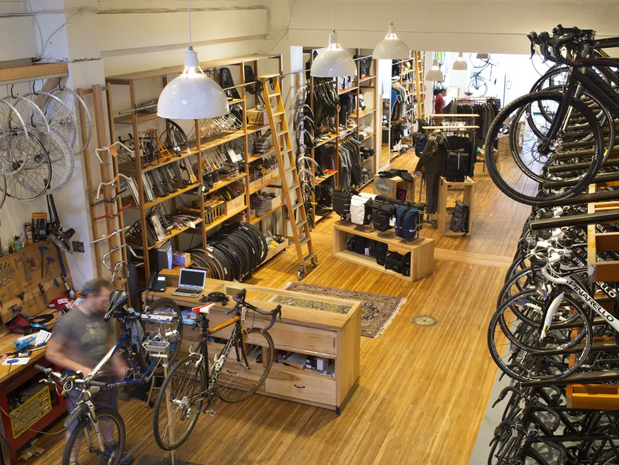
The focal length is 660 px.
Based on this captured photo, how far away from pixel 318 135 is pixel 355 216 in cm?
187

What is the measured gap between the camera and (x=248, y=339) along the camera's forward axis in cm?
587

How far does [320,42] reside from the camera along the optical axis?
29.6 feet

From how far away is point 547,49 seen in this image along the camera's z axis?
155 inches

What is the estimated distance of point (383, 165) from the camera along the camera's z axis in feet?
44.7

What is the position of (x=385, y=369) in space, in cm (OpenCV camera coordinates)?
(75, 134, 651)

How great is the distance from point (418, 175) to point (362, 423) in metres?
8.55

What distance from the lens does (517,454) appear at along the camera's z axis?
4102mm

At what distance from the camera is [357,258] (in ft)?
30.5

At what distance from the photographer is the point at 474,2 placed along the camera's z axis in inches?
309

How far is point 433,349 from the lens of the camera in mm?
6891

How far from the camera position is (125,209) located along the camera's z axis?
22.3 ft

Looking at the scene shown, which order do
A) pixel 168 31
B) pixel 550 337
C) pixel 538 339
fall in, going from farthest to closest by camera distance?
pixel 168 31
pixel 550 337
pixel 538 339

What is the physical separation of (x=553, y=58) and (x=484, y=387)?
3.31 m

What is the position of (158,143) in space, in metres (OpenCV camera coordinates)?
(-1.59, -0.93, 6.96)

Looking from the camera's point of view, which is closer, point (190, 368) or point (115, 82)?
point (190, 368)

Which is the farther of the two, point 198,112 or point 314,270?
point 314,270

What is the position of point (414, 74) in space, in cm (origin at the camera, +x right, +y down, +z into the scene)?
(251, -379, 1584)

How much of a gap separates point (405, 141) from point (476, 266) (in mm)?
7379

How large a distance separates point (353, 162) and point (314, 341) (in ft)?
20.9

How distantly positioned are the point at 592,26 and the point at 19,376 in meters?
6.69

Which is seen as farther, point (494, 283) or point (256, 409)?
point (494, 283)

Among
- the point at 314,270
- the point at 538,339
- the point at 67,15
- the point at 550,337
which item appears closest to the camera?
the point at 538,339
